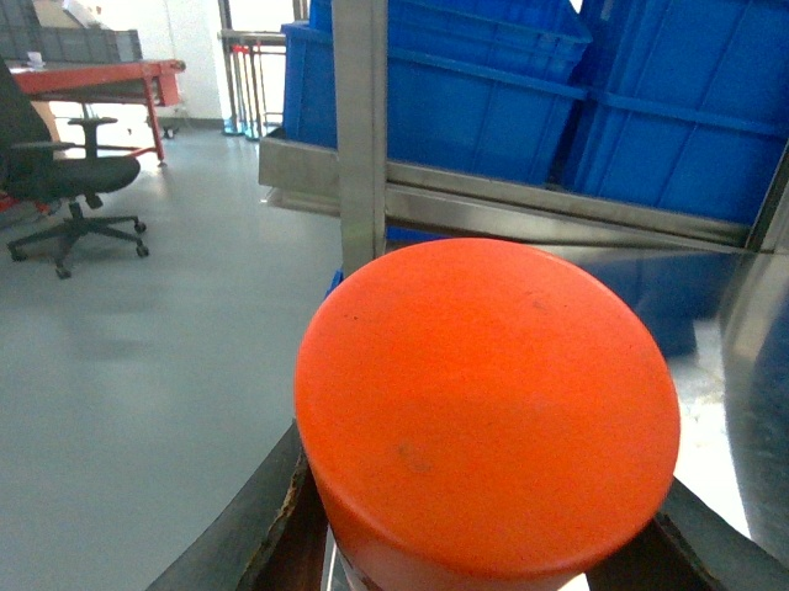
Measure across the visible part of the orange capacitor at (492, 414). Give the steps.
True span ≈ 4.9 cm
Edges: (295, 414), (678, 414)
Span in the image = 678 - 295 = 383 px
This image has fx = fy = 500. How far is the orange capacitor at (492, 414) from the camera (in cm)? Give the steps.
Depth = focal length · true span / span in the image = 500 · 4.9 / 383 = 6.4 cm
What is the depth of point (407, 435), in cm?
6.0
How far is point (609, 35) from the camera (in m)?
0.729
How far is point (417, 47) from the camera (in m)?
0.737
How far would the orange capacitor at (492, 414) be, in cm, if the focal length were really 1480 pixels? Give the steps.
Depth = focal length · true span / span in the image = 1480 · 4.9 / 383 = 18.9 cm
